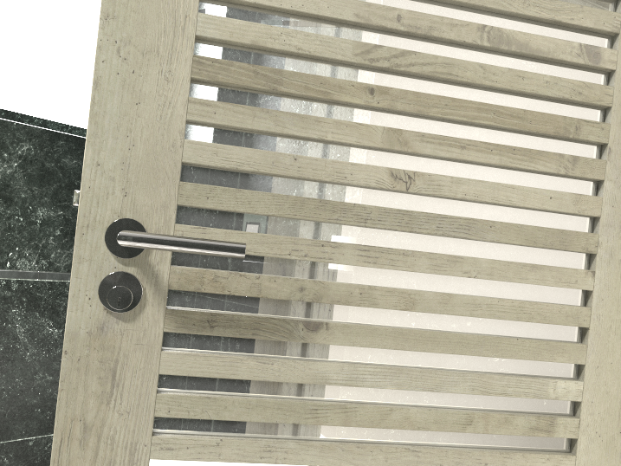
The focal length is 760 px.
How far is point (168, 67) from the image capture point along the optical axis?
1190 millimetres

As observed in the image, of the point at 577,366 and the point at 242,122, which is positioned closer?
the point at 242,122

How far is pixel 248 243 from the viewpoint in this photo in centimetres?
121

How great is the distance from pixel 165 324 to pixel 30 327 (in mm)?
1546

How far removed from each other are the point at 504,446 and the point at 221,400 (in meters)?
0.50

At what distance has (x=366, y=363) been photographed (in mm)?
1254

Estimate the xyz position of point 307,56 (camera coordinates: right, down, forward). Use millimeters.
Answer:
(-4, -285, 1239)

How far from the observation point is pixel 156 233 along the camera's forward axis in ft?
3.89

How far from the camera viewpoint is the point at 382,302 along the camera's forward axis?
4.06ft

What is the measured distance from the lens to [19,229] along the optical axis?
8.23ft

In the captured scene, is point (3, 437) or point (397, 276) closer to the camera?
point (397, 276)

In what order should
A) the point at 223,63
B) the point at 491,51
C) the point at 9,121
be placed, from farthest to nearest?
the point at 9,121, the point at 491,51, the point at 223,63

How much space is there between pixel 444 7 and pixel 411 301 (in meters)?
0.50

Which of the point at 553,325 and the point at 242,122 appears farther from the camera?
the point at 553,325

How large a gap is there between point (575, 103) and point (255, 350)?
705mm

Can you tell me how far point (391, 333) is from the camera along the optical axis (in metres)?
1.24

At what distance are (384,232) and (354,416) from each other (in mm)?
306

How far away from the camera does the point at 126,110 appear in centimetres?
118

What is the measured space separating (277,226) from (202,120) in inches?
8.0

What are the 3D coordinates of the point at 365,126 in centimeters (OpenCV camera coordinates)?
(9, -17, 124)

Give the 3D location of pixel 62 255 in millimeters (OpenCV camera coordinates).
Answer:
(-830, 79, 2635)

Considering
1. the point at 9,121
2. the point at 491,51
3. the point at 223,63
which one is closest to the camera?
the point at 223,63

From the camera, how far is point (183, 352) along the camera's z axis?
120 centimetres
